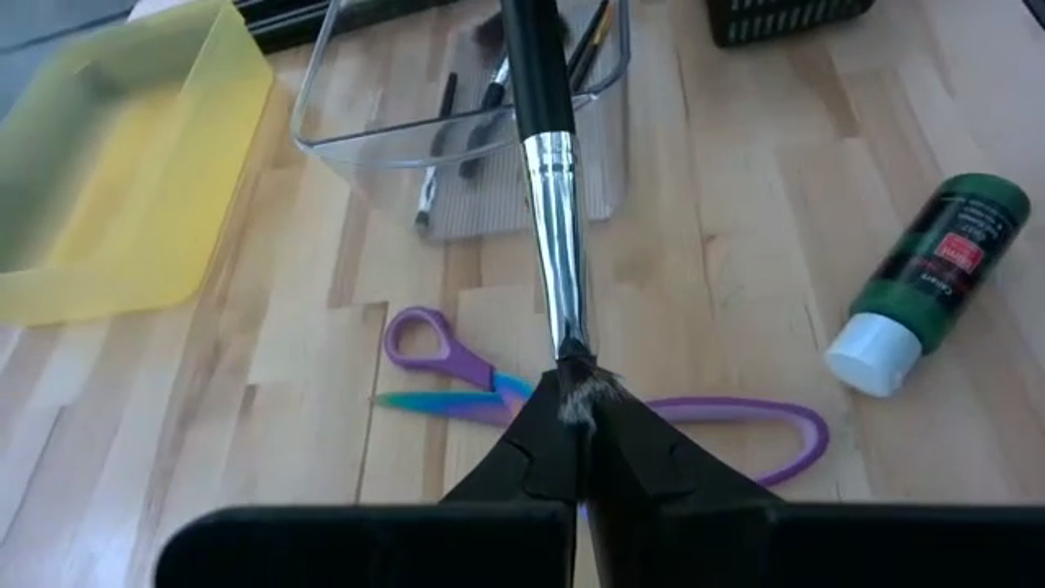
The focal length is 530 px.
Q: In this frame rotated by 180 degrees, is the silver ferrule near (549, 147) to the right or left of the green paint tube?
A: right
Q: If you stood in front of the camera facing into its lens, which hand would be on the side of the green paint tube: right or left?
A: left
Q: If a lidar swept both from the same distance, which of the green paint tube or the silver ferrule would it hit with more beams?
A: the green paint tube
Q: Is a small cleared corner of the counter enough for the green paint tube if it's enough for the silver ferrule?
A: no
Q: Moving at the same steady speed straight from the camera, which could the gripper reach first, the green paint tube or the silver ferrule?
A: the silver ferrule
